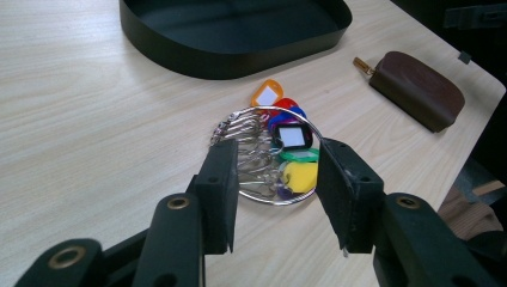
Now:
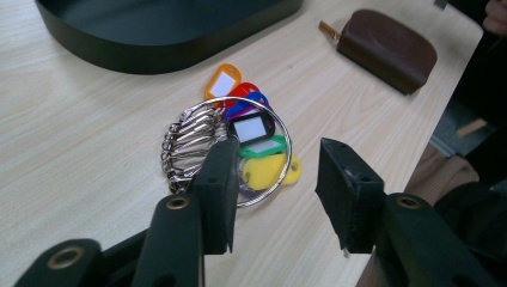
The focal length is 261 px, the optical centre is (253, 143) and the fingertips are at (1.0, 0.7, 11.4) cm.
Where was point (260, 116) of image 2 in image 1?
[300, 127]
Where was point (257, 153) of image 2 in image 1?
[298, 158]
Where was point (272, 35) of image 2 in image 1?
[311, 62]
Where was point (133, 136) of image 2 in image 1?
[184, 128]
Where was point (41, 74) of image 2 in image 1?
[113, 65]
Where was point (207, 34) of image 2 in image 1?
[255, 51]
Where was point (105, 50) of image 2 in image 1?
[168, 50]
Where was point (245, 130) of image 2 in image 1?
[288, 137]
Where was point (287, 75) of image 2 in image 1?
[324, 99]
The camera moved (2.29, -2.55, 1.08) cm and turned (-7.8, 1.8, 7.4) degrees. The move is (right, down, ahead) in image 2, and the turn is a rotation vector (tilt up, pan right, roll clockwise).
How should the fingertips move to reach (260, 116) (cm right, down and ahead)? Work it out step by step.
Match in image 1: (300, 127)
Lens distortion: small
With the camera's turn undone = (300, 127) rotated by (7.8, -1.8, -7.4) degrees = (288, 86)
Parallax in y = 86 - 116 = -30 px
Pixels from centre = 86 - 143 = -57 px
Depth = (focal length * move down - pixels from centre * move ahead) / parallax = (261 * (-2.55) - (-57) * 1.08) / (-30) = (-665.55 - (-61.56)) / (-30) = -603.99 / (-30) = 20.1 cm
Right of the camera = (x - centre x) * depth / focal length = (260 - 253) * 20.1 / 261 = 0.5 cm
Down from the camera = (y - centre y) * depth / focal length = (116 - 143) * 20.1 / 261 = -2.1 cm
From the fingertips = (right, down, depth) - fingertips = (0.5, -2.1, 20.1) - (1.0, 0.7, 11.4) = (-0.5, -2.8, 8.7) cm
If I closed now, would that point be between the fingertips? no
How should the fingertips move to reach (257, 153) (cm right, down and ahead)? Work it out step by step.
Match in image 1: (298, 158)
Lens distortion: small
With the camera's turn undone = (298, 158) rotated by (7.8, -1.8, -7.4) degrees = (289, 117)
Parallax in y = 117 - 153 = -36 px
Pixels from centre = 117 - 143 = -26 px
Depth = (focal length * move down - pixels from centre * move ahead) / parallax = (261 * (-2.55) - (-26) * 1.08) / (-36) = (-665.55 - (-28.08)) / (-36) = -637.47 / (-36) = 17.7 cm
Right of the camera = (x - centre x) * depth / focal length = (257 - 253) * 17.7 / 261 = 0.3 cm
Down from the camera = (y - centre y) * depth / focal length = (153 - 143) * 17.7 / 261 = 0.7 cm
From the fingertips = (right, down, depth) - fingertips = (0.3, 0.7, 17.7) - (1.0, 0.7, 11.4) = (-0.7, 0.0, 6.3) cm
If I closed now, would that point be between the fingertips? no
